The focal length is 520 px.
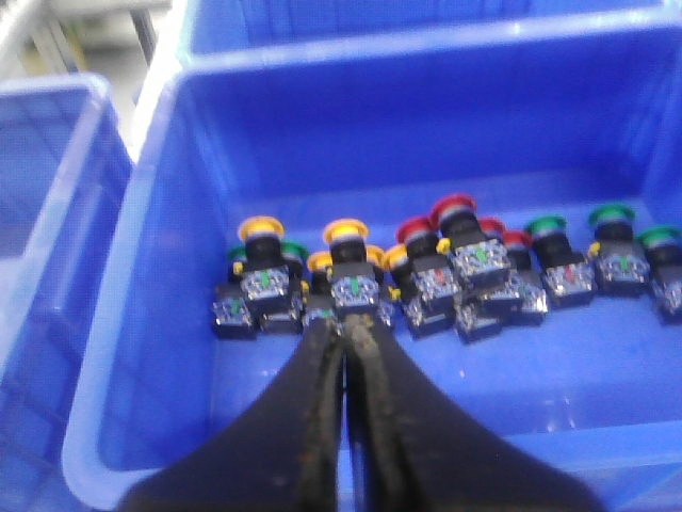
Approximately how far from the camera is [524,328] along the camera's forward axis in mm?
423

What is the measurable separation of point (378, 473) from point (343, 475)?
0.140 meters

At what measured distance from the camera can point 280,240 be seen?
444 millimetres

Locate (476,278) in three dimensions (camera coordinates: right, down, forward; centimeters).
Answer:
(9.5, 3.3, 37.0)

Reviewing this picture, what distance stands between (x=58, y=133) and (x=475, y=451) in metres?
0.471

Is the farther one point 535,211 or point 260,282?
point 535,211

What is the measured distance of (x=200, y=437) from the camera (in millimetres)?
369

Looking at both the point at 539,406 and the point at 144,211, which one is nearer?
the point at 144,211

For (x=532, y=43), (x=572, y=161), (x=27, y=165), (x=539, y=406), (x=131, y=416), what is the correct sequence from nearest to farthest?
(x=131, y=416) < (x=539, y=406) < (x=532, y=43) < (x=27, y=165) < (x=572, y=161)

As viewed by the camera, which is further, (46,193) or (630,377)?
(46,193)

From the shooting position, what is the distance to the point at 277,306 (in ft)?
1.329

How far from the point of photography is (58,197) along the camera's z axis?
33.3 centimetres

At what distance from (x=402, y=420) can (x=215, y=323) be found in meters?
0.359

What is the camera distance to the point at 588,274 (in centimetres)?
41.6

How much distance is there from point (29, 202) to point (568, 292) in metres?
0.489

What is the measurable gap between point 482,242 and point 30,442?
0.306m

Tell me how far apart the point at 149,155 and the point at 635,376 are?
0.383 meters

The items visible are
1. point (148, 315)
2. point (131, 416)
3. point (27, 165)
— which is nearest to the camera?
point (131, 416)

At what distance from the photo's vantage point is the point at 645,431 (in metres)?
0.219

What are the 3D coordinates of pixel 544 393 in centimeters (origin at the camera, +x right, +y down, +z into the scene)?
(15.0, 11.9, 39.1)

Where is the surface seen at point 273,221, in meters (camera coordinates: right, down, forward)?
(-0.057, -0.009, 0.435)

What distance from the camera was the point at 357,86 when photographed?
1.417ft

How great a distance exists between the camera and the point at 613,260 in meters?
0.421
